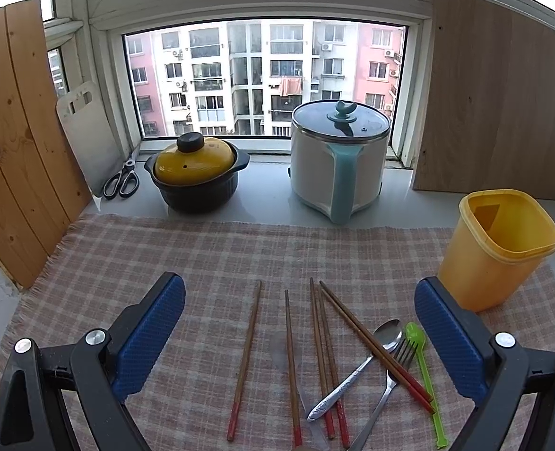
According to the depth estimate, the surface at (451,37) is 364 millimetres from the camera.
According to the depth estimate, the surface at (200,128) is 667 millimetres from the camera.
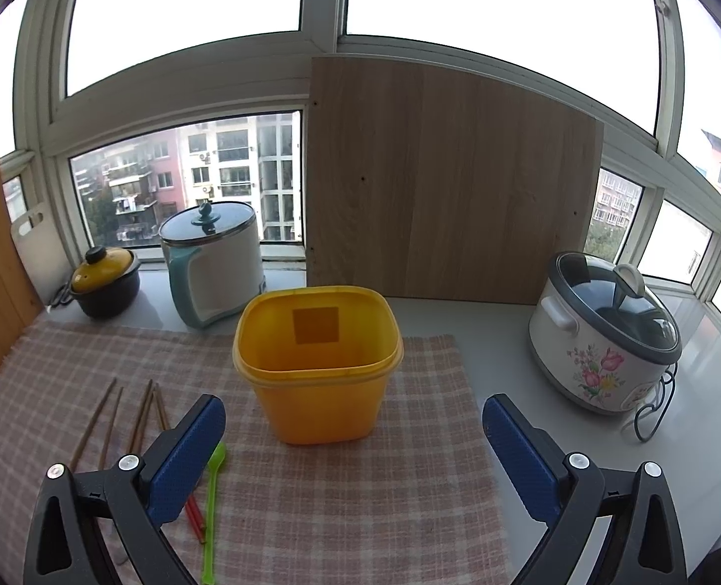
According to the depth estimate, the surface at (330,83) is 389 millimetres from the camera.
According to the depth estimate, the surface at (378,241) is 506 millimetres from the camera.
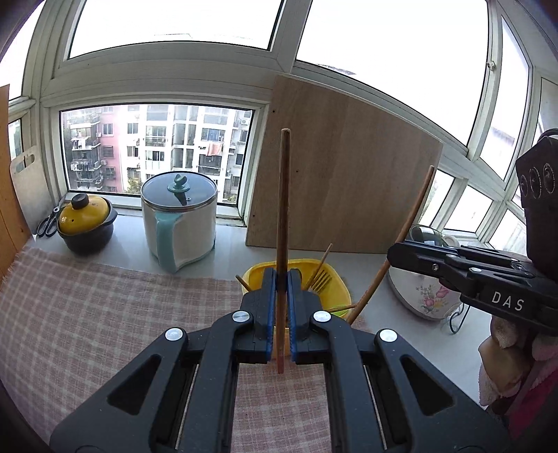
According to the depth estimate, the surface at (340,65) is 451 millimetres from the camera.
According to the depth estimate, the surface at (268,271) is 114 millimetres from the camera.
